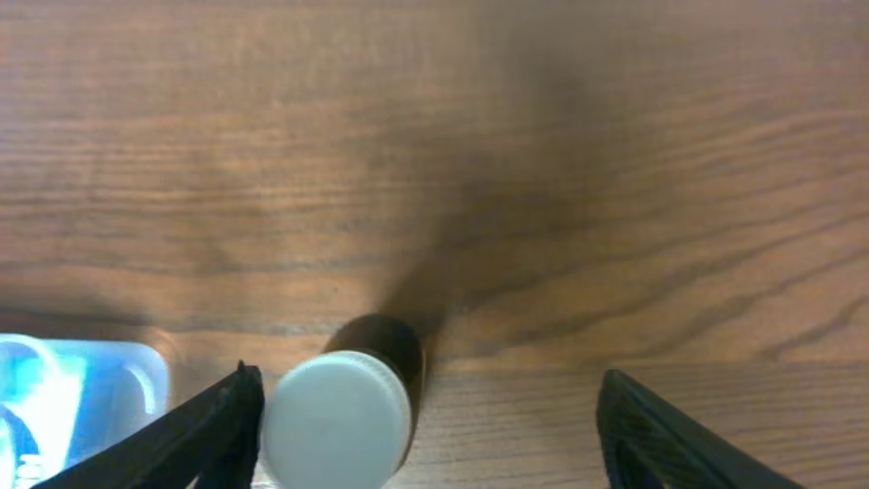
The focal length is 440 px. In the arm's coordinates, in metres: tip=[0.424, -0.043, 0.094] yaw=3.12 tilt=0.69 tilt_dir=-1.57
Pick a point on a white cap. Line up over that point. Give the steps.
White cap: pixel (336, 421)
Spot straight below the gripper: (433, 381)
Offset right in the image ≈ -0.018 m
Offset up in the image ≈ -0.003 m
Image right, in the arm's axes = (cos(yaw), sin(yaw)) = (cos(3.12), sin(3.12)) = (-1.000, 0.022)
Image up, in the arm's axes = (-sin(yaw), cos(yaw)) = (-0.022, -1.000)
Move = offset right × image right + offset up × image up = -0.018 × (-1.000, 0.022) + (-0.003) × (-0.022, -1.000) = (0.018, 0.003) m
New position = tip + move = (0.424, -0.043) + (0.018, 0.003) = (0.442, -0.040) m
Length of the move = √(0.018² + 0.003²) = 0.018 m
Already lined up (within 0.02 m)? 0.018 < 0.02, so yes
